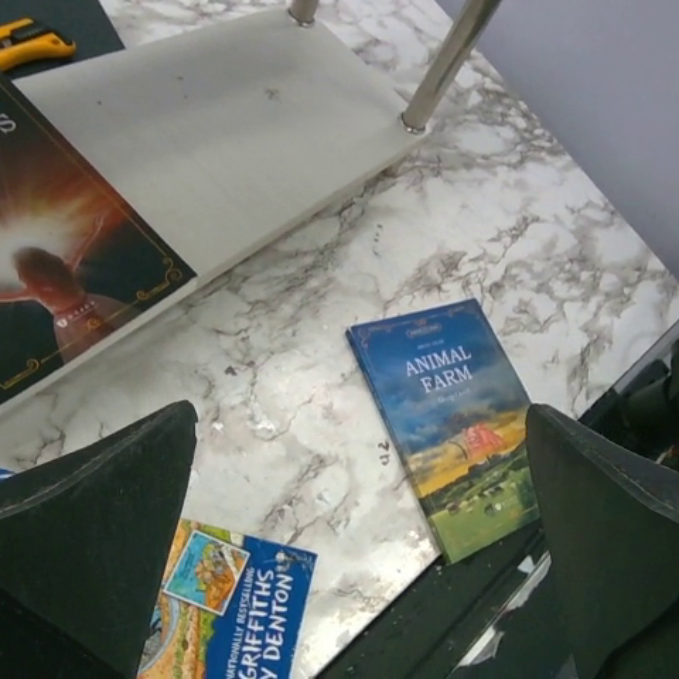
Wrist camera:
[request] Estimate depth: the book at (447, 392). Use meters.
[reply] Approx. 0.492 m.
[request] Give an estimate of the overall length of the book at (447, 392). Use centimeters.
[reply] Approx. 20.7 cm.
